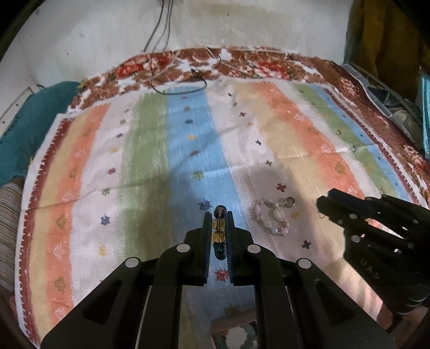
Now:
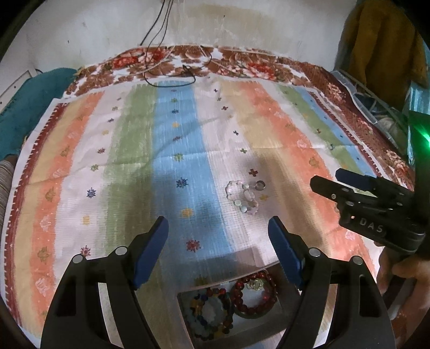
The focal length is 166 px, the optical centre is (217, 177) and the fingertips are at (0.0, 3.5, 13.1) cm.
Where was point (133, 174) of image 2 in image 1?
[149, 197]
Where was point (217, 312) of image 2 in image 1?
[248, 338]
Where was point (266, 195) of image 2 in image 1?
[296, 212]
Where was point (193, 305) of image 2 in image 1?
[223, 334]
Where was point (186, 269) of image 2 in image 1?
[216, 299]
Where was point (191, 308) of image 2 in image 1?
[221, 337]
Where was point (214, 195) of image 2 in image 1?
[241, 218]
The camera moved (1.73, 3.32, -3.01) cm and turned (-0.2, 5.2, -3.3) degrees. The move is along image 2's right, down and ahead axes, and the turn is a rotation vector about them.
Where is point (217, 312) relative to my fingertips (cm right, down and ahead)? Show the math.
In image 1: (248, 338)
Lens distortion: too large to triangulate
Depth ≈ 17.5 cm
Right of the camera ≈ -0.1 cm
Down from the camera ≈ 19.0 cm
From the fingertips = (right, down, depth) − fingertips = (-0.1, 19.0, 17.5) − (0.0, 3.5, 13.1) = (-0.1, 15.5, 4.4) cm
Is that point where the fingertips would close? no
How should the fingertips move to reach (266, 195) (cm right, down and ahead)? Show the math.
In image 1: (296, 212)
Lens distortion: too large to triangulate
Depth ≈ 30.4 cm
Right of the camera ≈ 9.3 cm
Down from the camera ≈ 3.5 cm
From the fingertips = (right, down, depth) − fingertips = (9.3, 3.5, 30.4) − (0.0, 3.5, 13.1) = (9.3, 0.0, 17.3) cm
Is that point where the fingertips would close? no
